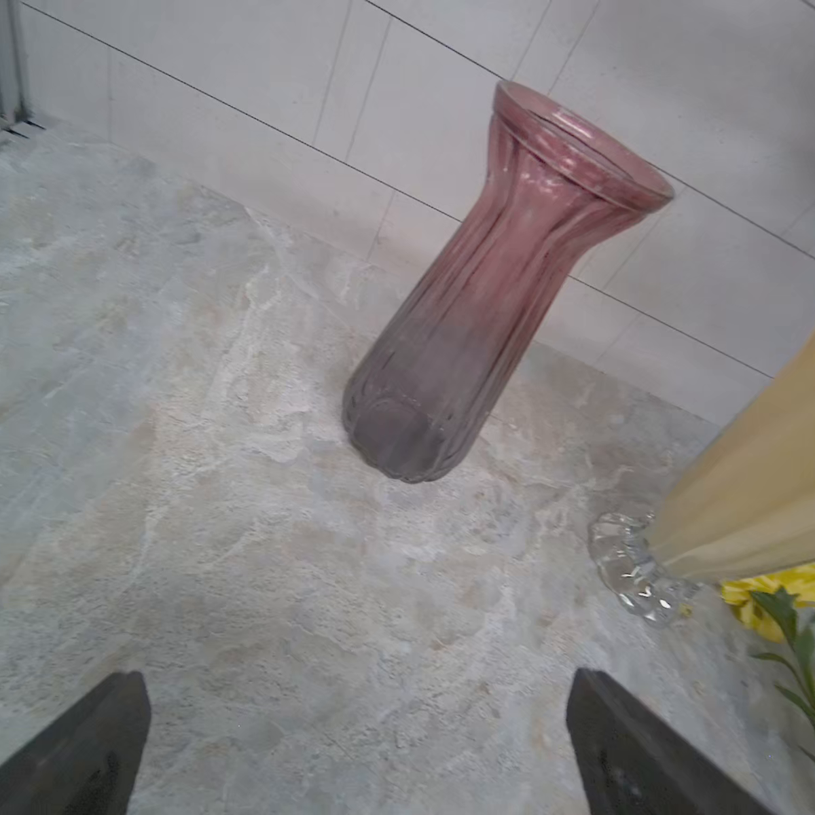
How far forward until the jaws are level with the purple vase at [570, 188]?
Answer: 15.5 cm
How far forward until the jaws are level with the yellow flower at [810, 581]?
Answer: 20.7 cm
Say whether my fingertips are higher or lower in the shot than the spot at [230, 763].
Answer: higher
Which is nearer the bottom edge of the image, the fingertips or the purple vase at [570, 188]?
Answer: the fingertips
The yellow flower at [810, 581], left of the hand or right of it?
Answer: right
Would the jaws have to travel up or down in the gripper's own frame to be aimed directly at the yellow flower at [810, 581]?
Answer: down
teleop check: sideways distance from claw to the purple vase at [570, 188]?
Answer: right by 9.0 cm
